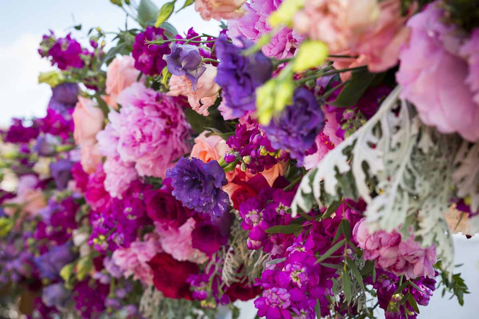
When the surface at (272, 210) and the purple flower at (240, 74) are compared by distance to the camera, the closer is the purple flower at (240, 74).
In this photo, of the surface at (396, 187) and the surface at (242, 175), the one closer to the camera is the surface at (396, 187).
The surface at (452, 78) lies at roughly 0.450 metres from the camera.
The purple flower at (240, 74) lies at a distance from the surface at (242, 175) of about 0.261 metres.
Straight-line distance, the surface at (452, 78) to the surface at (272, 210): 0.303 metres.
